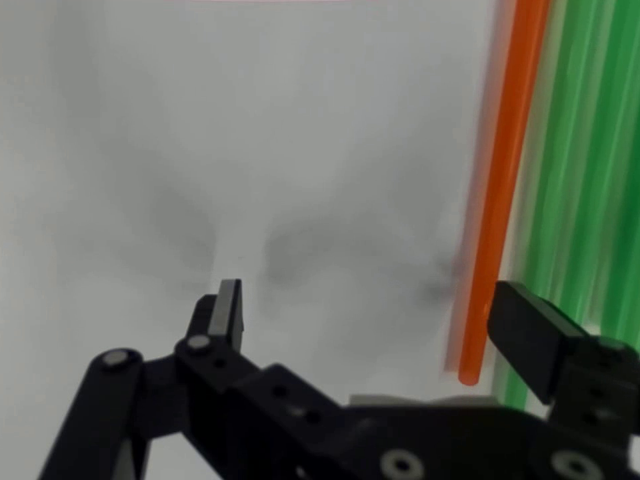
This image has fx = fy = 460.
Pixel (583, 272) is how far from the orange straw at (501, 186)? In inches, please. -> 2.0
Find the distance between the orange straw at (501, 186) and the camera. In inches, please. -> 6.1
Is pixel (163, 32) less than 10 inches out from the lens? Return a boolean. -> True
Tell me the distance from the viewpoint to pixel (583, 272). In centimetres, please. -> 17.5
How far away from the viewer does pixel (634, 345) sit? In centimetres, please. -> 18.8
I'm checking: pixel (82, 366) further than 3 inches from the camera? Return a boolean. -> True
